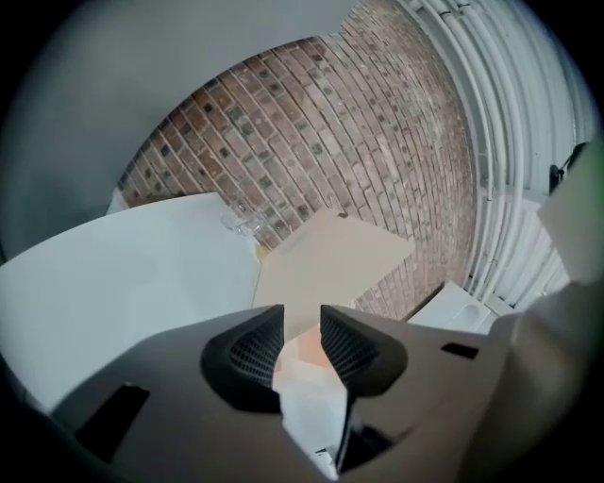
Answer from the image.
### Point <377, 304> is further than point <183, 274> by how much in cm? Digits only.
77.8

### Tell me how far it is between point <377, 304> and point <183, 274>. Use cm. Digits only.
117.5

### Is it point <194, 182> or point <222, 247> that's closer to the camera?
point <222, 247>

### whats closer to the camera point <411, 302> or point <174, 179>
point <174, 179>

### Please tell me the depth of point <272, 247> as seen from the camera. Use cm. Digits only.
60.8

